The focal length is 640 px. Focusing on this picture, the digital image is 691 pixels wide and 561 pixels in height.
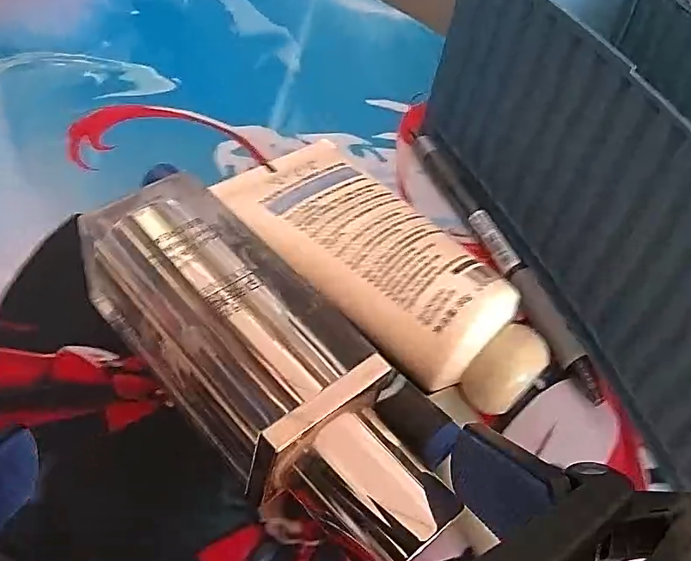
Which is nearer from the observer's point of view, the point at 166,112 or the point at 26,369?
the point at 26,369

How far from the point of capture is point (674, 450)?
19.2 cm

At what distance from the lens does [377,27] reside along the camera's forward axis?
1.193ft

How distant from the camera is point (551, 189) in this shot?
227 millimetres

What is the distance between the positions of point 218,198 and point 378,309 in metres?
0.059

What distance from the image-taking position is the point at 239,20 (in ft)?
1.114

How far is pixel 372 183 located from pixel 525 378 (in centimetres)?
8.7

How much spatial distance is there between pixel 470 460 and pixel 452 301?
2.47 inches

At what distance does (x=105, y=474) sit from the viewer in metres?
0.162

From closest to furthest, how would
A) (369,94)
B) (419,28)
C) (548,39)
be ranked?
(548,39) < (369,94) < (419,28)

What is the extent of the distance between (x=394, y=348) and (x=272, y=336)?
4.2 cm

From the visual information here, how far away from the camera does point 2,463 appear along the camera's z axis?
0.102 meters

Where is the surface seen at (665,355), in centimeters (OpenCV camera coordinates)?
(10.6, 2.4, 19.2)

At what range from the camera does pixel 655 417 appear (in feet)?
0.650

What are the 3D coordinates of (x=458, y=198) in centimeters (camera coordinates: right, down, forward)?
(4.7, -3.3, 26.0)

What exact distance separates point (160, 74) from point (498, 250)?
17.9 cm

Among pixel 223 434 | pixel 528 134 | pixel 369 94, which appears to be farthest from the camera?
pixel 369 94

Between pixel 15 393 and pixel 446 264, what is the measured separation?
0.134 meters

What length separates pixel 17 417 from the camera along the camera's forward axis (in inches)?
6.51

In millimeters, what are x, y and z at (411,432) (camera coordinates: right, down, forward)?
(16, 36, 151)

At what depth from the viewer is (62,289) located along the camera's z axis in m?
0.198

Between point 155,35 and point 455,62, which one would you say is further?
point 155,35

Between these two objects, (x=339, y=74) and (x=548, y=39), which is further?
(x=339, y=74)
